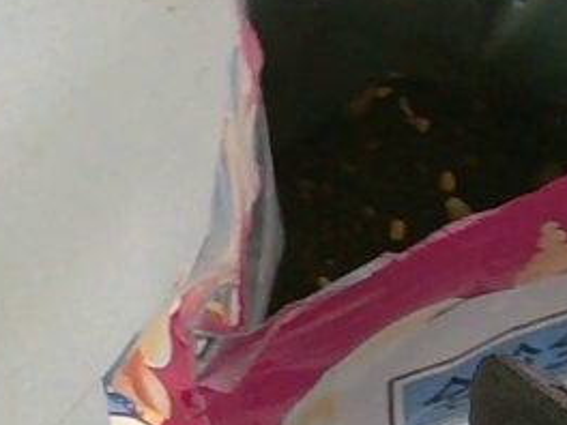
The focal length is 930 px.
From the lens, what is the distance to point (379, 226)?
1.323 ft

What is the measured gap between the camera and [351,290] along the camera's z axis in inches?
6.74

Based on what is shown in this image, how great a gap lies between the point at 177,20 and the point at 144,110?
0.237 feet

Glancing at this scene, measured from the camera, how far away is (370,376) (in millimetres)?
200

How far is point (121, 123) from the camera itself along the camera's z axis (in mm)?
544

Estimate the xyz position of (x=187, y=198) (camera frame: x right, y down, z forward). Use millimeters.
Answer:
(-56, -8, 527)

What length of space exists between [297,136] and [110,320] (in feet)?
0.496

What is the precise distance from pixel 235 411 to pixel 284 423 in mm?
18

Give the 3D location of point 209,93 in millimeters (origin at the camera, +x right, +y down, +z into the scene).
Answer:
(-46, -72, 565)

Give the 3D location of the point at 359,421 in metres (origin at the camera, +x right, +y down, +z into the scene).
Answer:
(0.017, 0.048, 0.212)

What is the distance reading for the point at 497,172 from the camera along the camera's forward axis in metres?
0.429

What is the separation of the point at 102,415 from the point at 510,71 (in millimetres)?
253

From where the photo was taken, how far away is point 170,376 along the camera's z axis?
263mm

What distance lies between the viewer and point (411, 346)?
0.656ft

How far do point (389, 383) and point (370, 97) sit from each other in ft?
0.754

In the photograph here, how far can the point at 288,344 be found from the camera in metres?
0.174

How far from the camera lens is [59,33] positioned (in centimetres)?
56.8

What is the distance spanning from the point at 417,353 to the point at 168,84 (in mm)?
389
